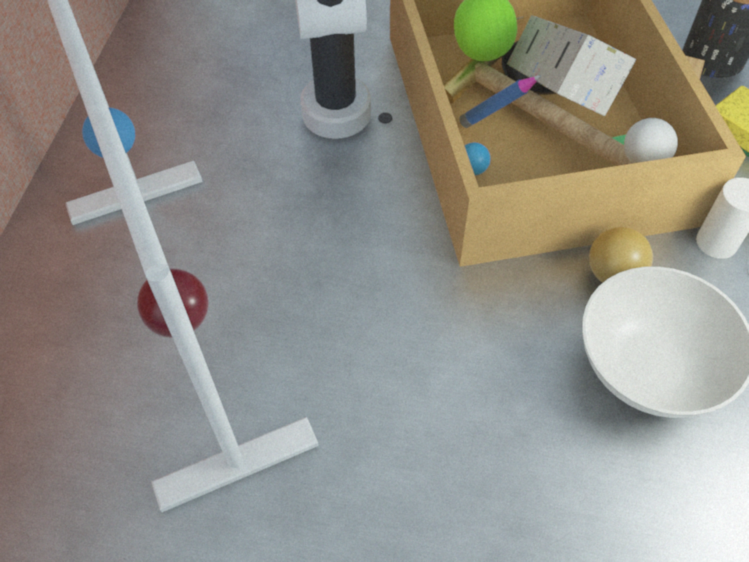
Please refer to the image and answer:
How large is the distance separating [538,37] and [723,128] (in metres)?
0.249

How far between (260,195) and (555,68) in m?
0.374

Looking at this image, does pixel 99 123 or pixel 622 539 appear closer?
pixel 99 123

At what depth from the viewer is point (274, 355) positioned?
85.3 cm

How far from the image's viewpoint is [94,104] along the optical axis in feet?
1.894

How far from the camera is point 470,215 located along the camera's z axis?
83.8cm

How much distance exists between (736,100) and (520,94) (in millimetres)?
289

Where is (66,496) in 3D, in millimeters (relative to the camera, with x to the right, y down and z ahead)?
(-296, 206, 771)

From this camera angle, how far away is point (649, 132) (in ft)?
2.883

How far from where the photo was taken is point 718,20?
1011 mm

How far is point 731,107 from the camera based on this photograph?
1.003 metres

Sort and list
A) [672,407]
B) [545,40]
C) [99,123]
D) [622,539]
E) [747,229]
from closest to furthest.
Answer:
[99,123] < [622,539] < [672,407] < [747,229] < [545,40]

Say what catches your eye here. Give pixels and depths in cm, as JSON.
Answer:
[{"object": "hammer", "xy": [536, 109], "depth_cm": 99.6}, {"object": "box", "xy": [571, 63], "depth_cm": 86.9}]

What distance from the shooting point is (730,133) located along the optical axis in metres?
0.863

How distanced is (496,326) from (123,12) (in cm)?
72.8

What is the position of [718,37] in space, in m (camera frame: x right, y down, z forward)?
(0.441, -0.312, 1.026)

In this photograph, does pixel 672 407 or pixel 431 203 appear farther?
pixel 431 203

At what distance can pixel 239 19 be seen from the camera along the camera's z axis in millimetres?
1157
